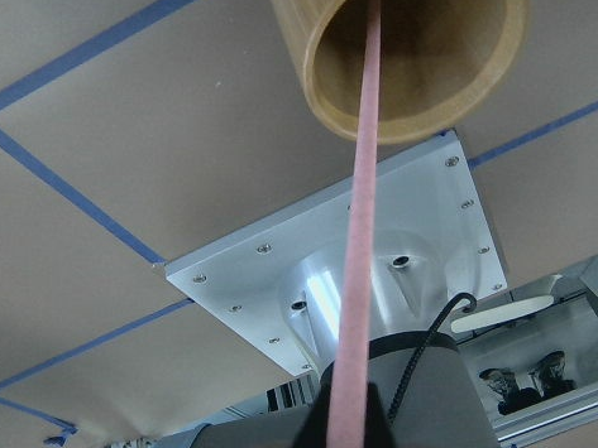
What depth would a depth sensor at the camera report for the point at (63, 432)?
Answer:
672 millimeters
What depth would a depth sensor at the camera report for the point at (114, 260)?
Answer:
458 millimeters
What depth would a depth sensor at the camera report for the point at (8, 100)?
Answer:
328 millimeters
What depth would a depth sensor at the camera report for the point at (408, 293)?
Answer:
481 millimeters
What depth would a depth sensor at the camera report for the point at (417, 158)?
Answer:
431 millimeters
What depth would a depth sensor at the camera report for the point at (60, 237)?
Answer:
425 millimeters
